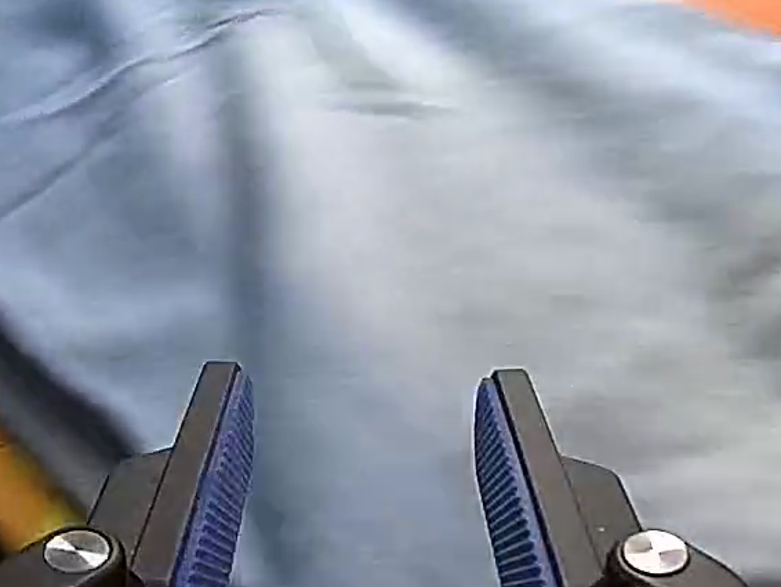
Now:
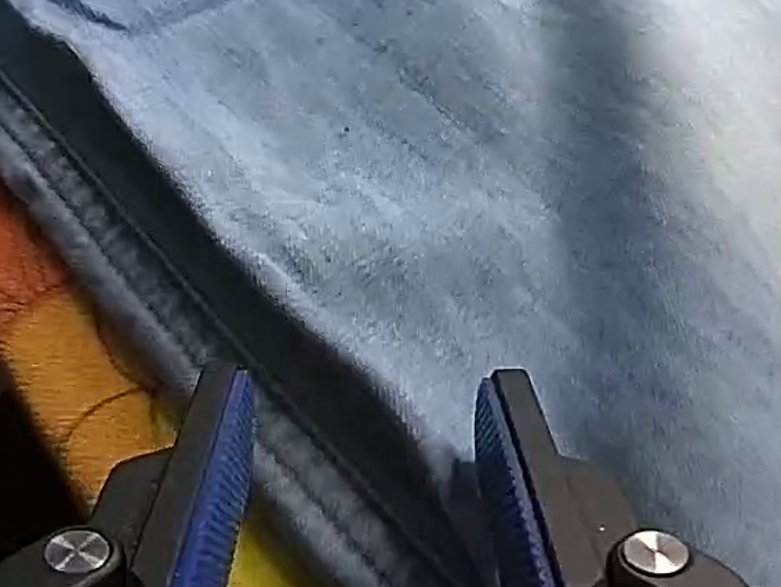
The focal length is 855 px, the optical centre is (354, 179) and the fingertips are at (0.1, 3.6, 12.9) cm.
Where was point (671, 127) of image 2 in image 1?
[294, 231]
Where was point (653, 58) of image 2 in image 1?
[283, 187]
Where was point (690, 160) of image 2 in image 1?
[306, 252]
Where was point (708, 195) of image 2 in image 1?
[316, 275]
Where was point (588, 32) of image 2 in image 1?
[244, 178]
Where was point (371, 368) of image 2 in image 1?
[124, 410]
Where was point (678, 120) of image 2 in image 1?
[299, 225]
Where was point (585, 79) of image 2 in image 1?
[243, 210]
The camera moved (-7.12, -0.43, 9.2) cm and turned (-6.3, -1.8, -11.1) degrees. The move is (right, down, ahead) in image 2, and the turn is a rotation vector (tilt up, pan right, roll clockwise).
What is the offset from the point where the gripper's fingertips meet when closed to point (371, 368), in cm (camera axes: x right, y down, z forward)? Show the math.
Match in image 1: (124, 410)
Lens distortion: too large to triangulate
Depth by eye ≈ 12.8 cm
Right of the camera = (x - centre x) · depth / focal length = (371 - 354) · 12.8 / 855 = 0.3 cm
Down from the camera = (y - centre y) · depth / focal length = (368 - 179) · 12.8 / 855 = 2.8 cm
From the fingertips = (right, down, depth) - fingertips = (0.3, 2.8, 12.8) - (0.1, 3.6, 12.9) = (0.2, -0.8, -0.1) cm
Between the fingers? yes
